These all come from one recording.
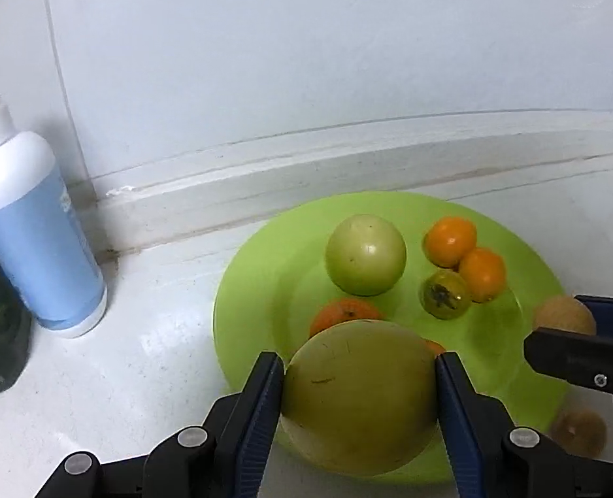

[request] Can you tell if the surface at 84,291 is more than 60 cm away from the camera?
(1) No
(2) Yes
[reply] 1
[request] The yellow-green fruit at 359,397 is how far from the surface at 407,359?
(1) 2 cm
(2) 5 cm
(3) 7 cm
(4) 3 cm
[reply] 1
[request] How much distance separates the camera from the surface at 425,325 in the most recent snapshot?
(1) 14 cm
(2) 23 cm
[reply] 2
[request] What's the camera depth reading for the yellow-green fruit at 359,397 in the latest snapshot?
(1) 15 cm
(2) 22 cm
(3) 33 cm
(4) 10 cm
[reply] 4
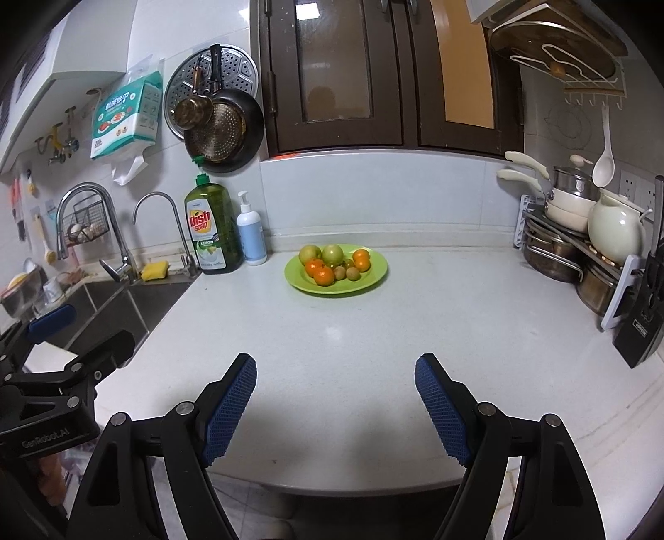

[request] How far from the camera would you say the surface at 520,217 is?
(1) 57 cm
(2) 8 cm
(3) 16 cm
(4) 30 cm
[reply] 1
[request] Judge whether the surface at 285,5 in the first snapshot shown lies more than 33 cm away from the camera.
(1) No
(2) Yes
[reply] 1
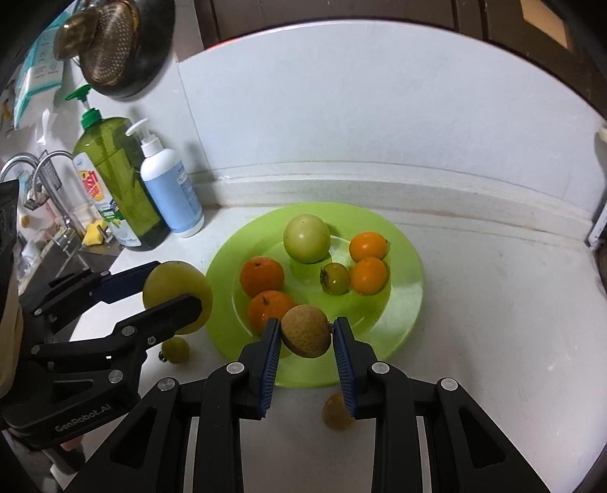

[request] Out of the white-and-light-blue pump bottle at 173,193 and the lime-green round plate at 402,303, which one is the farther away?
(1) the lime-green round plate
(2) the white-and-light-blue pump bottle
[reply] 2
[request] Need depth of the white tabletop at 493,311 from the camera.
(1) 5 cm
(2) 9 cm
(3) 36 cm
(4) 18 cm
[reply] 4
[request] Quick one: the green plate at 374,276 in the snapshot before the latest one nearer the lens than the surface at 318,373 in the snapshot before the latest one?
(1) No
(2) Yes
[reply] 1
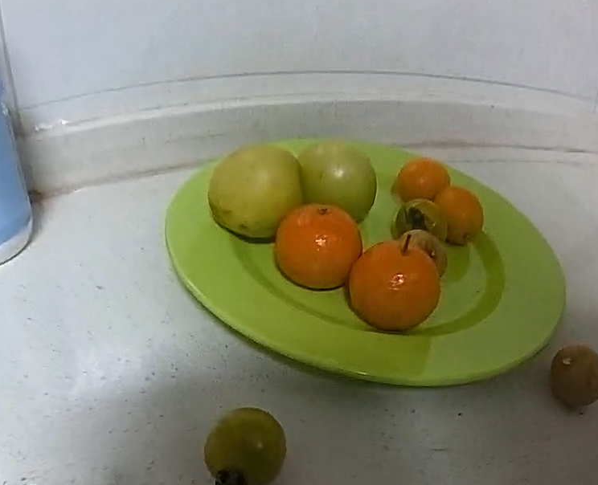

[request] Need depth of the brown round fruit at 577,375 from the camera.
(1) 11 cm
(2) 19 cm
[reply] 2
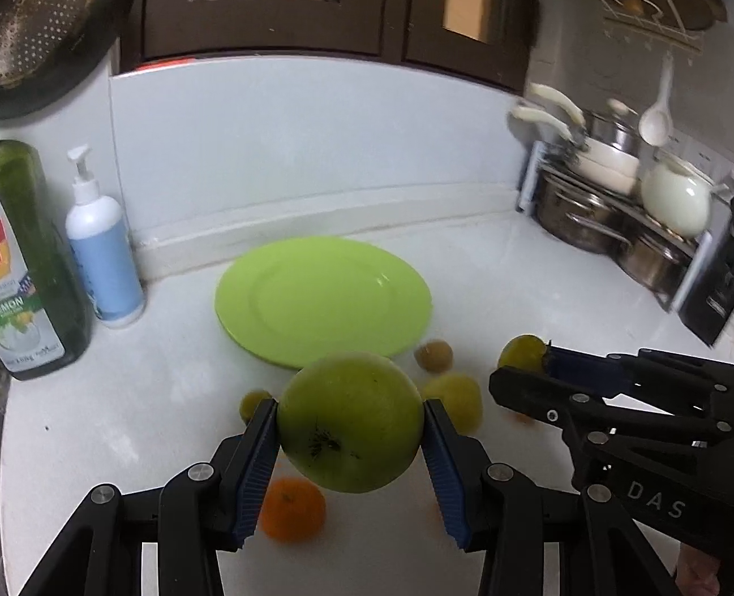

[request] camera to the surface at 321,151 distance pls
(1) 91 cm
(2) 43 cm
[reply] 2
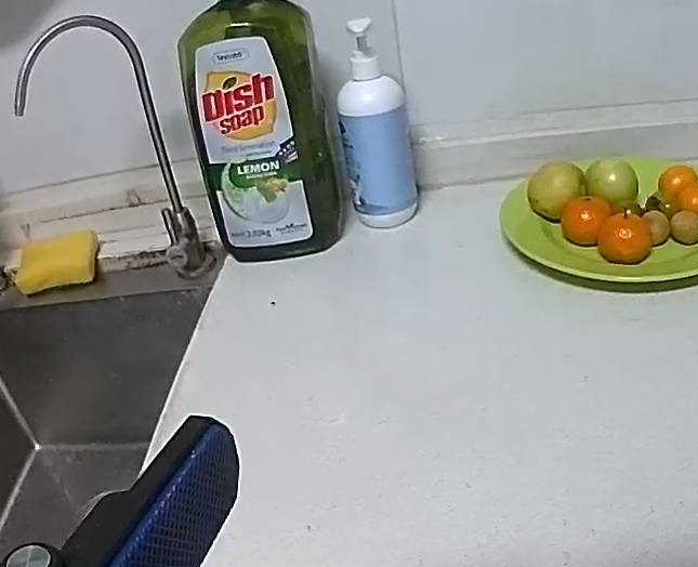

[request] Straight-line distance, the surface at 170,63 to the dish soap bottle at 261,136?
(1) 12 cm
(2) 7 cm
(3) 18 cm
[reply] 3
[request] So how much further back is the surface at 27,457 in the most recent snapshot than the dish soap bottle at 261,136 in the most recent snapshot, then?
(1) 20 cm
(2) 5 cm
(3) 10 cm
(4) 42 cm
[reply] 1
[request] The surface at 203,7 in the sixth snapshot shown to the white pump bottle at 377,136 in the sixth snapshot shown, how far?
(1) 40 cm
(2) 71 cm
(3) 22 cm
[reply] 3
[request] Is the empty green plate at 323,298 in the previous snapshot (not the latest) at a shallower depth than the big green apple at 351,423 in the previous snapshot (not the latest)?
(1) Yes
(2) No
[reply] 2
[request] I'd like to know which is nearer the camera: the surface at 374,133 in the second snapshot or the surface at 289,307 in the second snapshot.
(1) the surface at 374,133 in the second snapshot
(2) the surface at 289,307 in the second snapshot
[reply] 2
